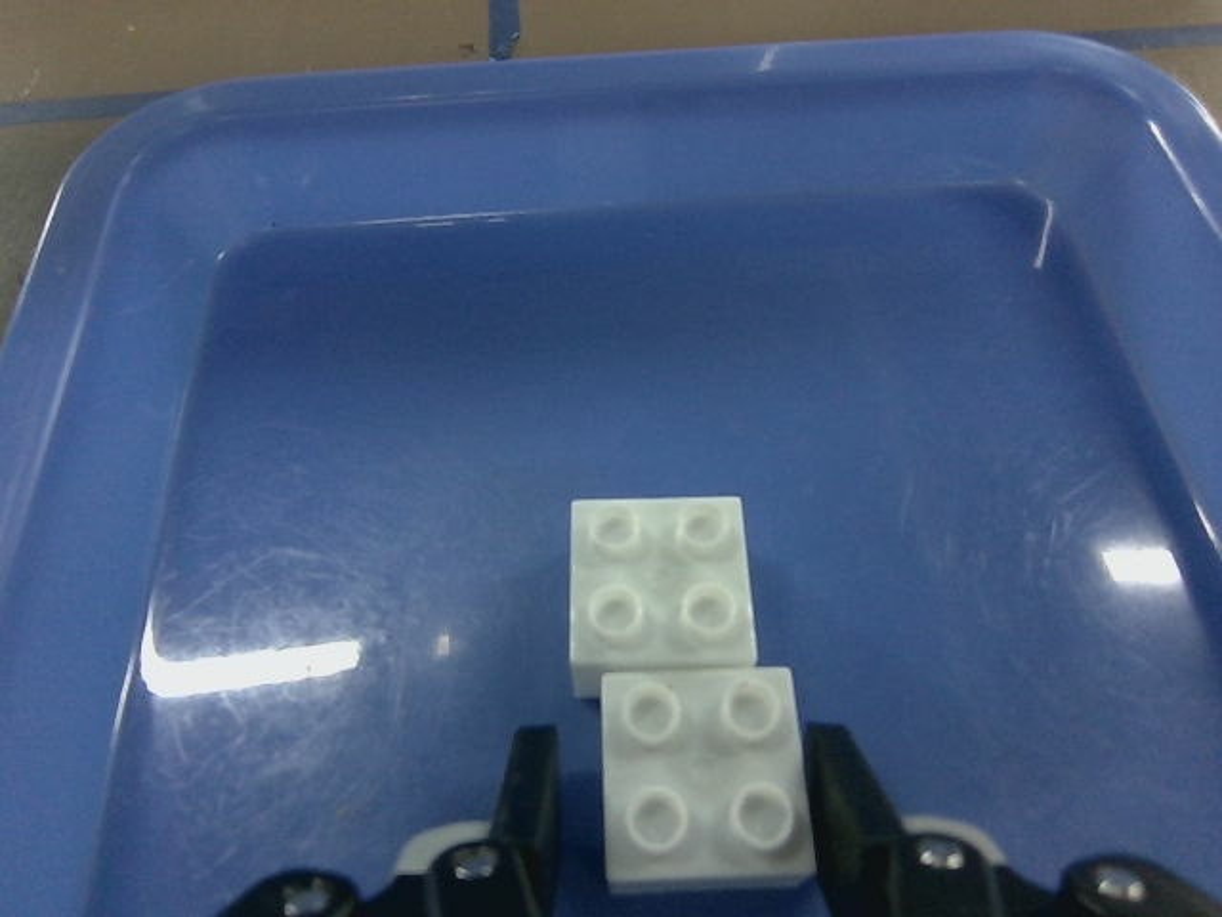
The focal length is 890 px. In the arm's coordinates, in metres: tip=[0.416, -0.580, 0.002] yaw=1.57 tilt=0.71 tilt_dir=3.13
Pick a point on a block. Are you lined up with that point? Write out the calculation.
Block: at (707, 810)
Going straight down, the gripper lands at: (680, 778)
Offset right in the image ≈ 0.002 m
Offset up in the image ≈ -0.011 m
Image right, in the arm's axes = (cos(yaw), sin(yaw)) = (cos(1.57), sin(1.57)) = (0.001, 1.000)
Image up, in the arm's axes = (-sin(yaw), cos(yaw)) = (-1.000, 0.001)
Move = offset right × image right + offset up × image up = 0.002 × (0.001, 1.000) + (-0.011) × (-1.000, 0.001) = (0.011, 0.002) m
New position = tip + move = (0.416, -0.580) + (0.011, 0.002) = (0.427, -0.578) m
Length of the move = √(0.011² + 0.002²) = 0.011 m
Lined up (within 0.02 m)? 0.011 < 0.02, so yes
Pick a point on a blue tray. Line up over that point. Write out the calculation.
Blue tray: at (888, 291)
Going straight down, the gripper lands at: (680, 778)
Offset right in the image ≈ 0.057 m
Offset up in the image ≈ 0.114 m
Image right, in the arm's axes = (cos(yaw), sin(yaw)) = (cos(1.57), sin(1.57)) = (0.001, 1.000)
Image up, in the arm's axes = (-sin(yaw), cos(yaw)) = (-1.000, 0.001)
Move = offset right × image right + offset up × image up = 0.057 × (0.001, 1.000) + 0.114 × (-1.000, 0.001) = (-0.114, 0.057) m
New position = tip + move = (0.416, -0.580) + (-0.114, 0.057) = (0.302, -0.523) m
Length of the move = √((-0.114)² + 0.057²) = 0.127 m
Lined up already (within 0.02 m)? 0.127 ≥ 0.02, so no
